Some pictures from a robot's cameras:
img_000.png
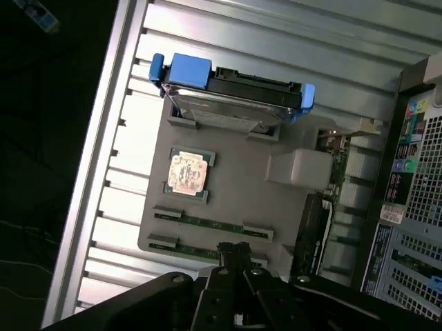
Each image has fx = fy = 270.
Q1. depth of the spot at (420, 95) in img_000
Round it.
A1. 32 cm

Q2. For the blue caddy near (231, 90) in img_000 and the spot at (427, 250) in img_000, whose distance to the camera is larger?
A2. the spot at (427, 250) in img_000

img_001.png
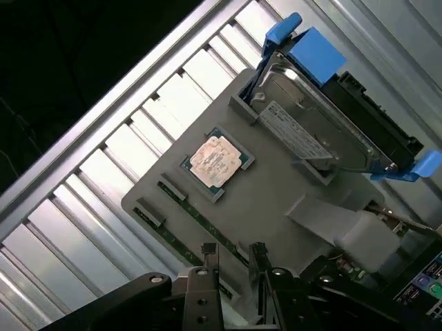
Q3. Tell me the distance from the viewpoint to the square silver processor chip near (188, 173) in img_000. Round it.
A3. 32 cm

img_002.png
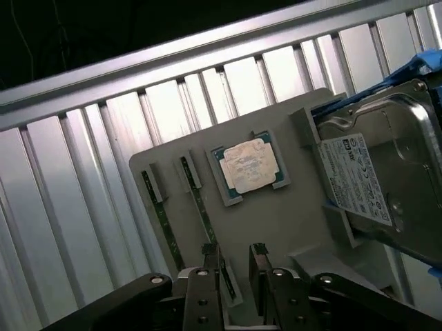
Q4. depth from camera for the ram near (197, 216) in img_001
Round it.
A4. 29 cm

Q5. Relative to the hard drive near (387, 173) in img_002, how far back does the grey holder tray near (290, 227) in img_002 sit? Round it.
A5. 11 cm

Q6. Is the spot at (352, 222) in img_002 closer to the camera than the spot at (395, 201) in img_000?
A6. yes

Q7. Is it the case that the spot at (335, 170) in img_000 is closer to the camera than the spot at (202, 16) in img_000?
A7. yes

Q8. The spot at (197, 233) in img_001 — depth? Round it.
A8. 30 cm

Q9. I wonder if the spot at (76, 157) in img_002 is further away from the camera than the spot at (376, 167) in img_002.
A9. yes

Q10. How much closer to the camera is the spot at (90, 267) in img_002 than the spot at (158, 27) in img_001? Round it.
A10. 84 cm

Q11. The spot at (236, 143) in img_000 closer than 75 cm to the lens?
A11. yes

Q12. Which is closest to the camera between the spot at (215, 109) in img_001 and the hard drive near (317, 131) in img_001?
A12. the hard drive near (317, 131) in img_001

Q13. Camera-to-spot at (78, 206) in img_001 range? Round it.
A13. 30 cm

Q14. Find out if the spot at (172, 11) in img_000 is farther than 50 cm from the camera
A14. no

